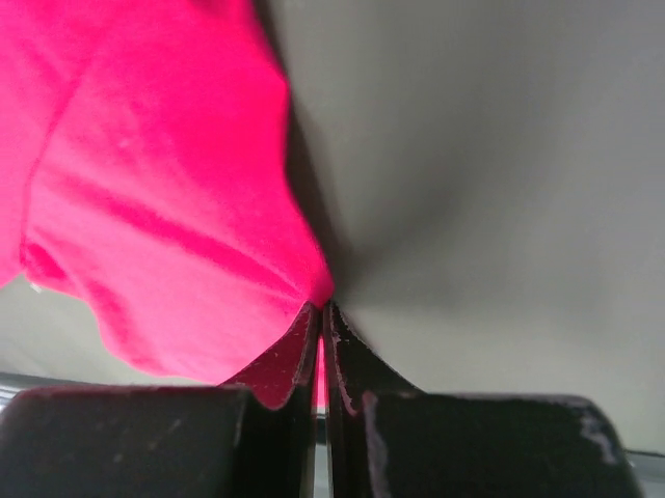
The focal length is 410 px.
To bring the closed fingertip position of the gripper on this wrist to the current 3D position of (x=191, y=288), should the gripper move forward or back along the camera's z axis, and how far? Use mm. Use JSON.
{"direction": "forward", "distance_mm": 31}

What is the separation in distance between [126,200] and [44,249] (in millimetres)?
93

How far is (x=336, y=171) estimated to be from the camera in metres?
0.11

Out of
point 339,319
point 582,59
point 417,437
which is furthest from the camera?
point 339,319

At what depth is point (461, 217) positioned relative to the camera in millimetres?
108

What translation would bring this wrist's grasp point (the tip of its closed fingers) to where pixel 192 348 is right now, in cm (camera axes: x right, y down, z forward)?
(-7.4, 3.3, 7.5)

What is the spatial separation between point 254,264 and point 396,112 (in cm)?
7.6

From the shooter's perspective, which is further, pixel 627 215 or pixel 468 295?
pixel 468 295

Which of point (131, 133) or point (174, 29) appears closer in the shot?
point (174, 29)

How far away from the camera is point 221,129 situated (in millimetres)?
114

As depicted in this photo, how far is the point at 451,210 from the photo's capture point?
10.8cm

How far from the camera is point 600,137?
0.271 ft

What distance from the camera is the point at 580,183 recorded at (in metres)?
0.09

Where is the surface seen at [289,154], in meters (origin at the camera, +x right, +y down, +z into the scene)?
(-0.012, -0.028, 0.115)

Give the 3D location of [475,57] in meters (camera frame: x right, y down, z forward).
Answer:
(0.029, -0.039, 0.081)

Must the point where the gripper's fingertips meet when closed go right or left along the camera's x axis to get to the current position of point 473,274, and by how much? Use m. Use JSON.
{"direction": "right", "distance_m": 0.045}

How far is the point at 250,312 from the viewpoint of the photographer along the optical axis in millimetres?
174

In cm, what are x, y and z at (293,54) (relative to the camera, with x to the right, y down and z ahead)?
(-0.9, -4.6, 9.4)

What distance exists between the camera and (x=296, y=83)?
0.324 feet

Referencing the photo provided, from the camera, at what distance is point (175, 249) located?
15.6 centimetres

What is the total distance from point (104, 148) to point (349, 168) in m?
0.09

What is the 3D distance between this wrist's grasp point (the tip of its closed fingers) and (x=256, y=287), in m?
0.03

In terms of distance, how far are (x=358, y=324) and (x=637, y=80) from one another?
0.11 m

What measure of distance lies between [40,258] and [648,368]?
0.883 ft

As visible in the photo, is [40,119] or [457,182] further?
[40,119]

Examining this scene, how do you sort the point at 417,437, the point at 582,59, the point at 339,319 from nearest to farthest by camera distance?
1. the point at 417,437
2. the point at 582,59
3. the point at 339,319

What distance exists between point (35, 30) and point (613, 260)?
16.6 cm
